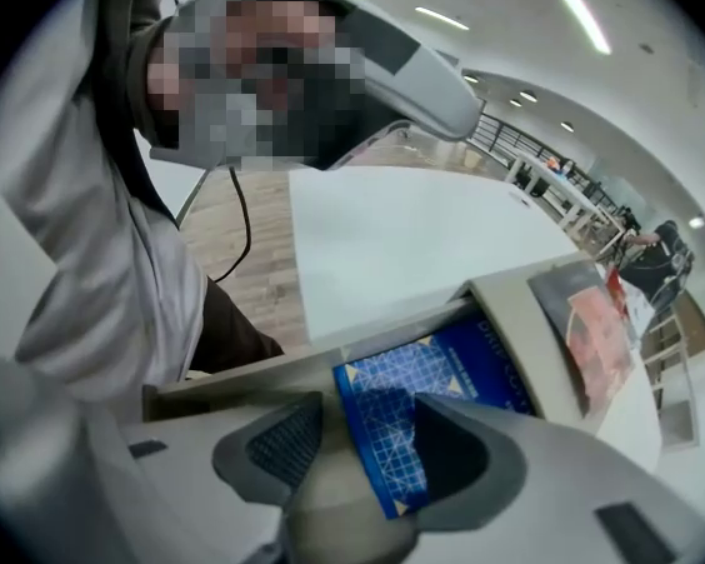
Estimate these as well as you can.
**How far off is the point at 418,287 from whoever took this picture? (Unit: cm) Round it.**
Roughly 17 cm.

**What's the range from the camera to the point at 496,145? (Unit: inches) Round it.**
It's about 134 in away.

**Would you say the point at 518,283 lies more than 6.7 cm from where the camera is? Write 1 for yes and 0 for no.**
1

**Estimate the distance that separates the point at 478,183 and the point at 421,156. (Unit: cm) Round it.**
Approximately 297 cm.

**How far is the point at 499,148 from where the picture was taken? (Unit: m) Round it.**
I'd estimate 3.39 m.

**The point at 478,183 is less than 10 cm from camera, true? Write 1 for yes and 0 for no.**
0

